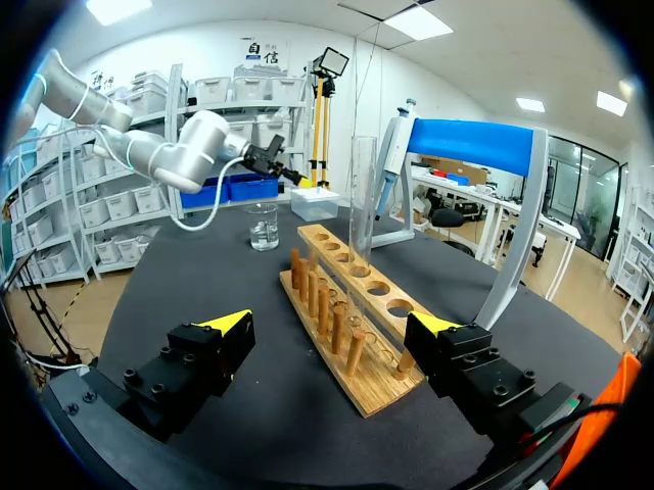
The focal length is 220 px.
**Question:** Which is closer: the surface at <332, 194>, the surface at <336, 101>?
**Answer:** the surface at <332, 194>

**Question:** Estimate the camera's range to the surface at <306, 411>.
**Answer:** 5.6 inches

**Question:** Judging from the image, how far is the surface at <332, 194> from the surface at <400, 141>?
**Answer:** 11.9 inches

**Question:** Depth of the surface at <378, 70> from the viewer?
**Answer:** 89.2 inches

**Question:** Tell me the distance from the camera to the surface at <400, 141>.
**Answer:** 12.6 inches

